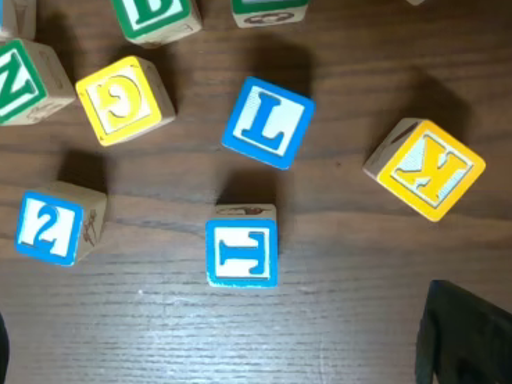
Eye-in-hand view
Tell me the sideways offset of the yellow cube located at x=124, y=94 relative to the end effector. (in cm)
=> 3.3cm left
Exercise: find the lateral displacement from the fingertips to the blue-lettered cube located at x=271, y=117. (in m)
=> 0.028m right
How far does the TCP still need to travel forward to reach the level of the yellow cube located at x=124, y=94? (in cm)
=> 11.3cm
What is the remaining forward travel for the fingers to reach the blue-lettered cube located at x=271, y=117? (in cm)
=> 10.2cm
